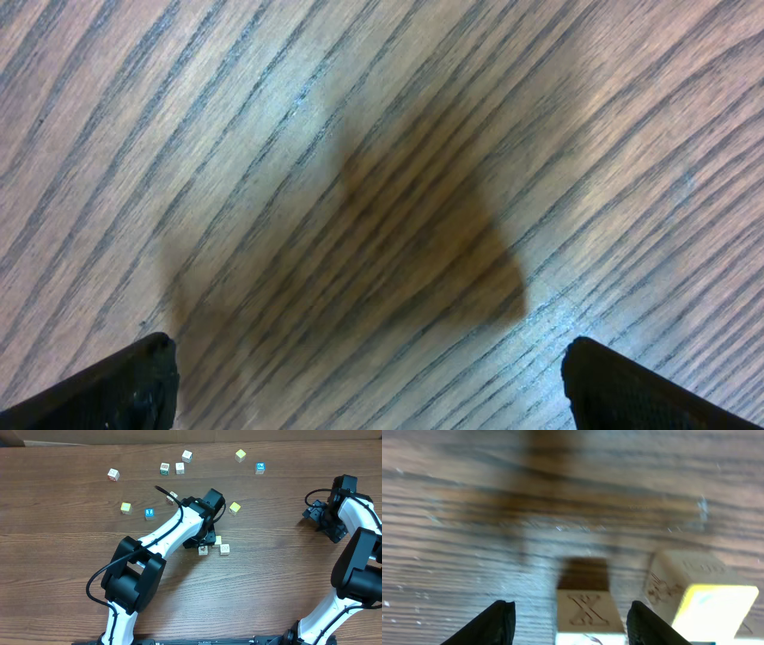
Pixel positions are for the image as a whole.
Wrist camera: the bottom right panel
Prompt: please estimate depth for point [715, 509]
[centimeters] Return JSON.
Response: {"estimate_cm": 11.0}

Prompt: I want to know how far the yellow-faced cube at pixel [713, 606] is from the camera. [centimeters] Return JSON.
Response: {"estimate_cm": 9.5}

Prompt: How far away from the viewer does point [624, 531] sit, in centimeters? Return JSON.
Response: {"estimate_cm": 11.1}

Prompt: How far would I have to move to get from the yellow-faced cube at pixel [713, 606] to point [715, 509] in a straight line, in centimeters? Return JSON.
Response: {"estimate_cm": 4.6}

